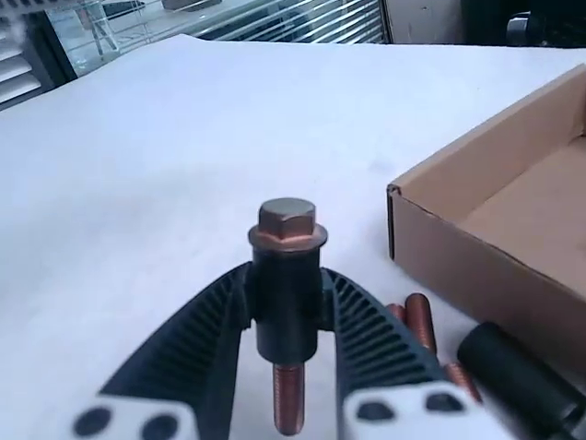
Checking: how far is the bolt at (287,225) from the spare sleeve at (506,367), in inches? 4.3 in
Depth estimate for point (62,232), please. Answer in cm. 31.1 cm
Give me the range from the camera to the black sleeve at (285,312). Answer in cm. 12.4 cm
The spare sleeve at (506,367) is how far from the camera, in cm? 16.1 cm
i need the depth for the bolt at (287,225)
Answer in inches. 4.6 in
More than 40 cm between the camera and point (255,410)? no
